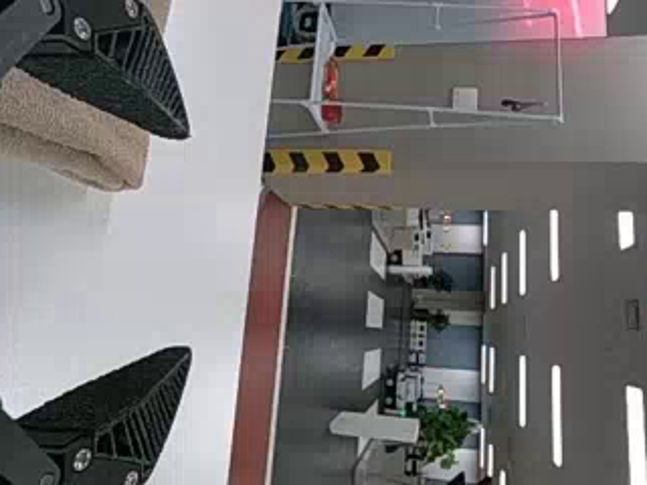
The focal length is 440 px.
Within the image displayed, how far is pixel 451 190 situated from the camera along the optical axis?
8.152 feet

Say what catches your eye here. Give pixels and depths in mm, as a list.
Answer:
- towel (77, 138): 266 mm

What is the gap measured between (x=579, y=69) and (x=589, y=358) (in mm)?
3593

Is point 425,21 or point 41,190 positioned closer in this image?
point 41,190

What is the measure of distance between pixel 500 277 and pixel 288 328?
8.934 meters

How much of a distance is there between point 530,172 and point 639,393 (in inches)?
93.65

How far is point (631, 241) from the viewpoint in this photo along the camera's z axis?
11.466 ft

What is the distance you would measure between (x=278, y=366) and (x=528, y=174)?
6.681 ft

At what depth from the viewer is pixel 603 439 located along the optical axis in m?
3.961

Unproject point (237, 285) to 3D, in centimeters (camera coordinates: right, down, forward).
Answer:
(-11.0, 5.7, 58.2)

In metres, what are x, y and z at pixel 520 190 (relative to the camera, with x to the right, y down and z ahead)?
(1.111, -0.290, 2.382)

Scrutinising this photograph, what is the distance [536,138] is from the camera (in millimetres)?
2029

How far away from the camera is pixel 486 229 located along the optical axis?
11.330 meters

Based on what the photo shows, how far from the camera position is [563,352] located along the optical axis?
544.2 centimetres

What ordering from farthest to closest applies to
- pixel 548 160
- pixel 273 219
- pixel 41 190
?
pixel 273 219 → pixel 548 160 → pixel 41 190

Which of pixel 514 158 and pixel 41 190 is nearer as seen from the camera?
pixel 41 190

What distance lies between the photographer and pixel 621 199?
2.337 m

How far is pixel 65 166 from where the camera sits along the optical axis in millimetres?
285
